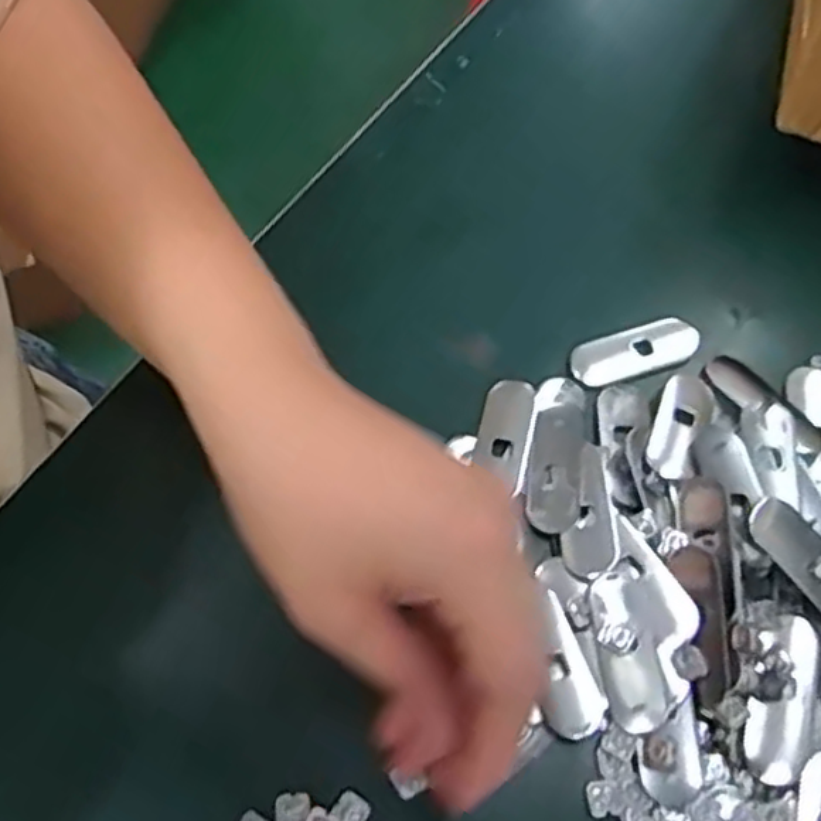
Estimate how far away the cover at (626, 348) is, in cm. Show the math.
Edges: (570, 372), (699, 332)
Real span ≈ 5.2 cm
Span in the image = sqrt((699 - 570)^2 + (372 - 332)^2) = 135 px
Focal length ≈ 870 px
Depth = focal length * real span / span in the image = 870 * 5.2 / 135 = 33.5 cm
